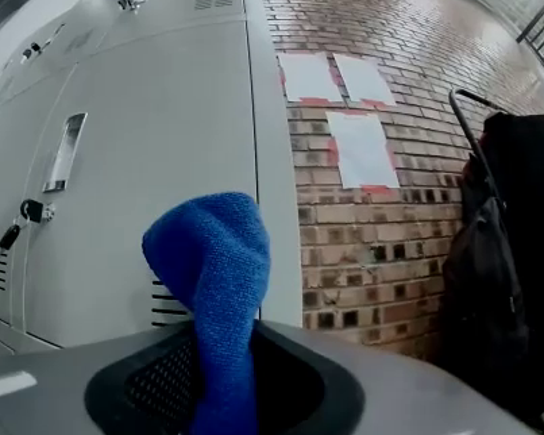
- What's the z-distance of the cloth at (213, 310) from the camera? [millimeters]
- It's roughly 80 mm from the lens.
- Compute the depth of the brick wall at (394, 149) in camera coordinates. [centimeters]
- Close to 69.6 cm.
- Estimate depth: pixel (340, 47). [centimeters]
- I'd say 81.9 cm.
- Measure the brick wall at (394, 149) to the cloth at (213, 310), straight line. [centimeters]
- Approximately 82.9 cm.
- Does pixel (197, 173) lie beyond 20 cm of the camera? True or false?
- False.
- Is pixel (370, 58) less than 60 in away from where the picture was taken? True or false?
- True.
